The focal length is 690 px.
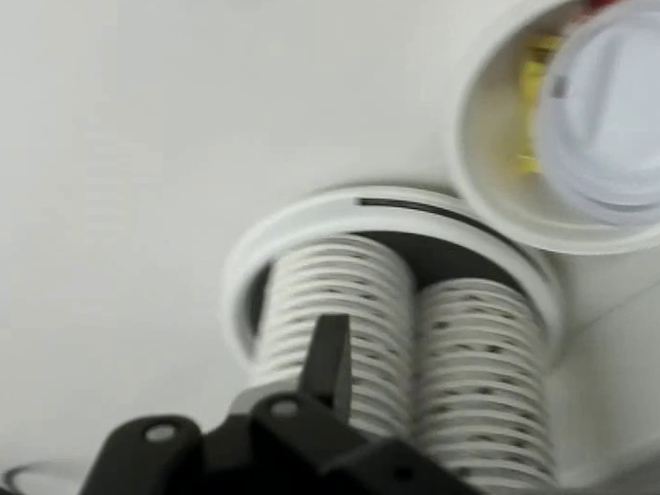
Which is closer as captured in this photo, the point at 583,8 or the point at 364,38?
the point at 583,8

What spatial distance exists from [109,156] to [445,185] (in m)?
0.20

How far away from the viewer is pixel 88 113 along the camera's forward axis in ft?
1.34

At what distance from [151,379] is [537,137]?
425 millimetres

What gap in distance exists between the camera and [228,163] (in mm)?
425

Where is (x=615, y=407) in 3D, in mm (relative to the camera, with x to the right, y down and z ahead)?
(193, 108, 451)

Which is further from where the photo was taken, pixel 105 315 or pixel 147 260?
pixel 105 315

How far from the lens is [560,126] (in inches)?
12.41

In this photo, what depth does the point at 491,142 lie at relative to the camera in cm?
34.8

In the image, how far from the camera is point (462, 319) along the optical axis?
16.16 inches

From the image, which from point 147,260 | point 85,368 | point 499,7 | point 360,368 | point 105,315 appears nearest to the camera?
point 499,7

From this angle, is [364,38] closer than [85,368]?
Yes

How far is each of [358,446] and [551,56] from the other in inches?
9.91

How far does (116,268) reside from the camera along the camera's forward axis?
0.51 m

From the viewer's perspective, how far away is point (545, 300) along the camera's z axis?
428 millimetres

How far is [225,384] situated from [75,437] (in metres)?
0.20

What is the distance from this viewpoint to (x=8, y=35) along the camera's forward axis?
1.238 feet

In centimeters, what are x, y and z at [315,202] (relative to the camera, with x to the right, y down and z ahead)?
(-0.8, -2.8, 42.9)

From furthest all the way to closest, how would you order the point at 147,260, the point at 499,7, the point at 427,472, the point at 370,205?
the point at 147,260
the point at 370,205
the point at 499,7
the point at 427,472

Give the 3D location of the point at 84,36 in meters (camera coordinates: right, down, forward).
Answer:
(-0.124, -0.108, 0.372)

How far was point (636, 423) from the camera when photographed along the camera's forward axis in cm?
43.8

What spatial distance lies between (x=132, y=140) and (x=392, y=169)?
152 millimetres

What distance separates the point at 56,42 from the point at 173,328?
0.817 ft
